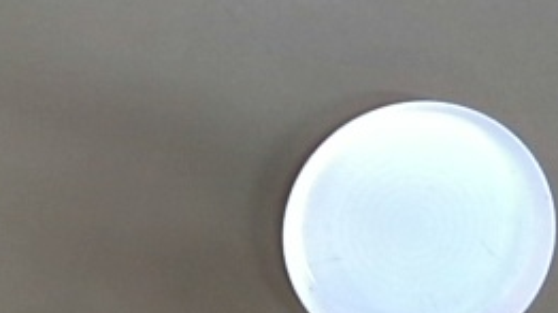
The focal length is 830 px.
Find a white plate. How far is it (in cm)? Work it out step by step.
Pixel: (420, 213)
Opposite edges: (284, 232), (554, 232)
Apparent size = 554 - 284 = 270 px
True size ≈ 18.5 cm
Distance = focal length * true size / apparent size = 830 * 18.5 / 270 = 56.9 cm
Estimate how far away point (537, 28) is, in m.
0.553
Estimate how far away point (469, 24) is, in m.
0.553
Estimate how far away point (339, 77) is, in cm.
56.1
